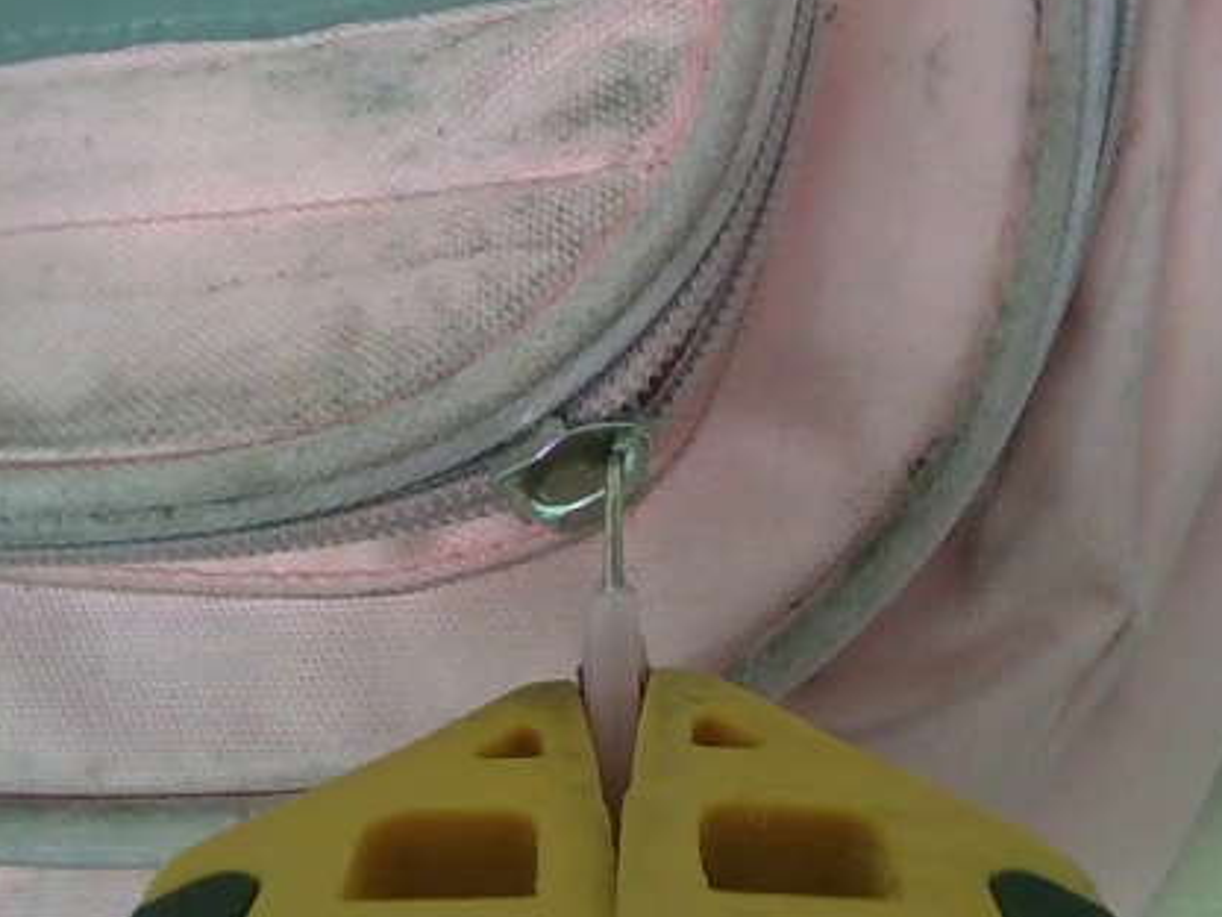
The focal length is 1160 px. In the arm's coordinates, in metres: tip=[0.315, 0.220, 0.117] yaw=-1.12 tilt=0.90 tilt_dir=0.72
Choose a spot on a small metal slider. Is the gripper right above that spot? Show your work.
Small metal slider: pixel (571, 480)
Where the gripper would land: (627, 739)
Gap right in the picture ≈ -0.005 m
Gap up in the picture ≈ 0.022 m
Picture right, in the arm's axes = (cos(yaw), sin(yaw)) = (cos(-1.12), sin(-1.12)) = (0.436, -0.900)
Picture up, in the arm's axes = (-sin(yaw), cos(yaw)) = (0.900, 0.436)
Move = gap right * picture right + gap up * picture up = -0.005 * (0.436, -0.900) + 0.022 * (0.900, 0.436) = (0.018, 0.014) m
Target = tip + move = (0.315, 0.220) + (0.018, 0.014) = (0.333, 0.234) m
Length of the move = sqrt(0.018^2 + 0.014^2) = 0.023 m
Lined up (within 0.02 m)? 0.023 >= 0.02, so no
